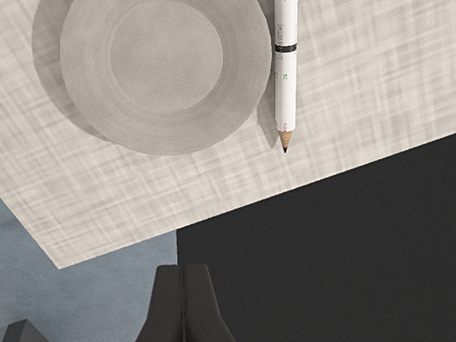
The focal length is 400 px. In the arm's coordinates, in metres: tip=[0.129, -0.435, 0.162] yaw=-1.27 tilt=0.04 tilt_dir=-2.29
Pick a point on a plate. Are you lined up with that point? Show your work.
Plate: pixel (165, 52)
Going straight down, the gripper lands at: (170, 66)
Error right in the image: about -0.002 m
Error up in the image: about 0.010 m
Image right, in the arm's axes = (cos(yaw), sin(yaw)) = (cos(-1.27), sin(-1.27)) = (0.296, -0.955)
Image up, in the arm's axes = (-sin(yaw), cos(yaw)) = (0.955, 0.296)
Move = error right * image right + error up * image up = -0.002 * (0.296, -0.955) + 0.010 * (0.955, 0.296) = (0.009, 0.005) m
Target = tip + move = (0.129, -0.435) + (0.009, 0.005) = (0.138, -0.430) m
Length of the move = sqrt(0.009^2 + 0.005^2) = 0.010 m
Lined up (within 0.02 m)? 0.010 < 0.02, so yes
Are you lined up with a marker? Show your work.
Marker: pixel (285, 44)
Going straight down, the gripper lands at: (170, 66)
Error right in the image: about 0.079 m
Error up in the image: about 0.016 m
Image right, in the arm's axes = (cos(yaw), sin(yaw)) = (cos(-1.27), sin(-1.27)) = (0.296, -0.955)
Image up, in the arm's axes = (-sin(yaw), cos(yaw)) = (0.955, 0.296)
Move = error right * image right + error up * image up = 0.079 * (0.296, -0.955) + 0.016 * (0.955, 0.296) = (0.039, -0.071) m
Target = tip + move = (0.129, -0.435) + (0.039, -0.071) = (0.168, -0.506) m
Length of the move = sqrt(0.039^2 + (-0.071)^2) = 0.081 m
Lined up (within 0.02 m)? 0.081 >= 0.02, so no
